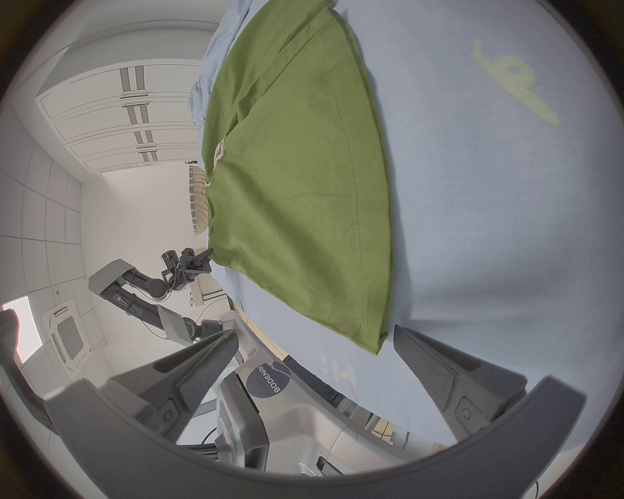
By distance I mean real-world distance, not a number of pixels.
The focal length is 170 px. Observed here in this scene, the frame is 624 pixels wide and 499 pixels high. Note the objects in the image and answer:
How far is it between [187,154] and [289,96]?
2478 millimetres

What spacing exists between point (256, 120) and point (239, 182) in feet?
0.298

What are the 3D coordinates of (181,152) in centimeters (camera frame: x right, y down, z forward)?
(-162.2, -121.3, 158.4)

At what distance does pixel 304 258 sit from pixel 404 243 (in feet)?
0.252

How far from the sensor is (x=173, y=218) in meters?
2.472

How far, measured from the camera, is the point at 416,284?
0.260ft

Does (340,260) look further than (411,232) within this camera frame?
Yes

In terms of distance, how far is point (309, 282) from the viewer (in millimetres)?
133

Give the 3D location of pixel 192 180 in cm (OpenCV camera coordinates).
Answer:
(-39.4, -23.0, 46.3)

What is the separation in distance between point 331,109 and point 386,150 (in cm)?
5.0

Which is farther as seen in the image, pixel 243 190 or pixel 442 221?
pixel 243 190

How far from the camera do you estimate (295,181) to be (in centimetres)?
13.8

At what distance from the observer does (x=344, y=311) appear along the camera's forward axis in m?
0.112

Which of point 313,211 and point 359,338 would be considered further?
point 313,211

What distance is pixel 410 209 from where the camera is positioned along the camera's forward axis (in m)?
0.076

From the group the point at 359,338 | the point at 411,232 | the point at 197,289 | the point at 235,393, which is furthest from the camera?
the point at 197,289

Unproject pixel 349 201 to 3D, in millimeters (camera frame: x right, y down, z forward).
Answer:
(24, -30, 101)

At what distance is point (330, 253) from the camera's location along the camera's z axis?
0.120 meters

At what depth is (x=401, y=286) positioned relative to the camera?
0.284 ft

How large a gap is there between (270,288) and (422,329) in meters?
0.158

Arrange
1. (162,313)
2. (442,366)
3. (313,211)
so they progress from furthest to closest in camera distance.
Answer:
(162,313) → (313,211) → (442,366)

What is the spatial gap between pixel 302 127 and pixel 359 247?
0.338 ft

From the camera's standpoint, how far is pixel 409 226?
0.078 m
